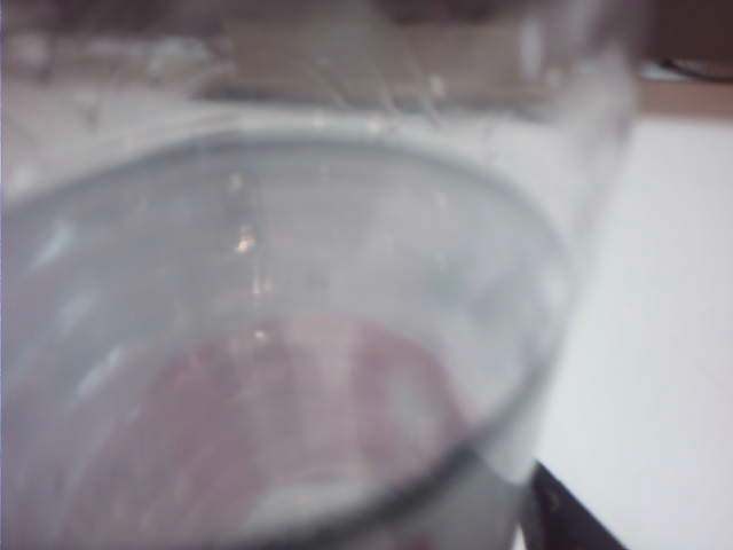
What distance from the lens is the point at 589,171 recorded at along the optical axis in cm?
35.7

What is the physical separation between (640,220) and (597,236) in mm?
33

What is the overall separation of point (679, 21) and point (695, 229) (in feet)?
0.93

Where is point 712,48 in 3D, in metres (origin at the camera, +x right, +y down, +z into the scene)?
(0.307, -0.203, 0.470)

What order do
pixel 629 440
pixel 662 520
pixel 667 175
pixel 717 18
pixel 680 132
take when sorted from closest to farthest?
pixel 662 520, pixel 629 440, pixel 667 175, pixel 680 132, pixel 717 18

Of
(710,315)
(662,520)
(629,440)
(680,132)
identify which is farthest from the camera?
(680,132)

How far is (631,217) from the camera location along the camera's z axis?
304 mm

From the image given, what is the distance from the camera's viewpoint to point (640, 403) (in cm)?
19.3

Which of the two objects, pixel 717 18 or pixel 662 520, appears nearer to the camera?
pixel 662 520

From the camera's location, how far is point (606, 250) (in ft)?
0.91

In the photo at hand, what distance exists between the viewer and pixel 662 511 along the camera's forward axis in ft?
0.52

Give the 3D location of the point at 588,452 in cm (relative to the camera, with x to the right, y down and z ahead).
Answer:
(7.3, 6.1, 17.8)

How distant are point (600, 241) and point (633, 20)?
311 millimetres

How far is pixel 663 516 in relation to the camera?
158 millimetres

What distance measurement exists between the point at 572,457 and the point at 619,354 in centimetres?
5.9

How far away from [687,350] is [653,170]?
18.1cm

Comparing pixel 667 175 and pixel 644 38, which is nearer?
pixel 667 175

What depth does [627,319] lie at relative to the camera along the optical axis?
231 mm

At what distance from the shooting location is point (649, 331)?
22.4 cm

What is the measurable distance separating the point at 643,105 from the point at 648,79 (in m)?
0.09

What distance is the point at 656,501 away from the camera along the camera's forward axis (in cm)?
16.2

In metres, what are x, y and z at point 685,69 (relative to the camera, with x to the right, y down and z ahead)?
(0.299, -0.195, 0.500)
